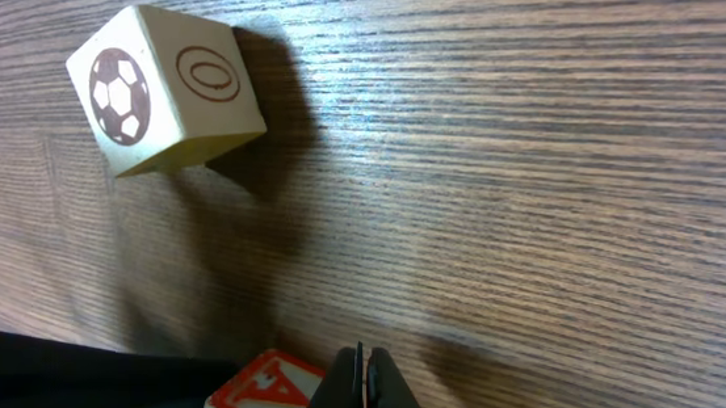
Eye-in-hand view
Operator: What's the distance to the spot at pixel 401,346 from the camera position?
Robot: Maybe 11 cm.
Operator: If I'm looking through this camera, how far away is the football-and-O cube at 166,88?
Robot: 9 cm, roughly.
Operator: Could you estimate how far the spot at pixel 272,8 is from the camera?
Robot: About 11 cm.
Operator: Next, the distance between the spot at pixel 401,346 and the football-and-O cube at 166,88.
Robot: Straight line: 9 cm.
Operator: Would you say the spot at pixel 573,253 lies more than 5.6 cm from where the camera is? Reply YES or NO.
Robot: YES
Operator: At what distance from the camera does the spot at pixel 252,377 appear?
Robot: It's about 12 cm away.
